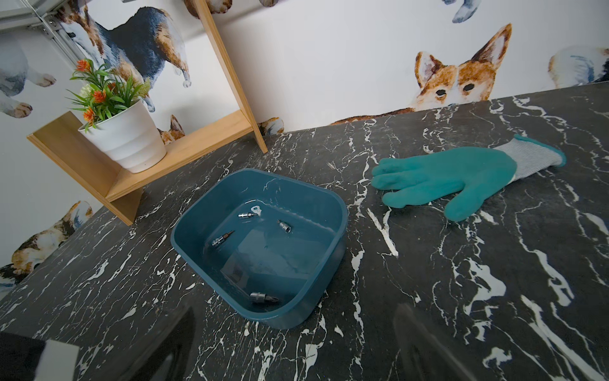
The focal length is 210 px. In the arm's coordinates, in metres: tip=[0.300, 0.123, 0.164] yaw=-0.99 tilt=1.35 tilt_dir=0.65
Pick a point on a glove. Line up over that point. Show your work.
Glove: at (476, 171)
Going straight down, the gripper lands: below the image
Error right in the image ≈ 0.212 m
Error up in the image ≈ 0.199 m
Image right, in the arm's axes = (cos(yaw), sin(yaw)) = (cos(-0.99), sin(-0.99)) = (0.549, -0.836)
Image up, in the arm's axes = (-sin(yaw), cos(yaw)) = (0.836, 0.549)
Move = error right × image right + error up × image up = 0.212 × (0.549, -0.836) + 0.199 × (0.836, 0.549) = (0.283, -0.068) m
Goal = tip + move = (0.300, 0.123) + (0.283, -0.068) = (0.583, 0.055) m
Length of the move = √(0.283² + (-0.068)²) = 0.291 m
Lined up already (within 0.02 m)? 0.291 ≥ 0.02, so no
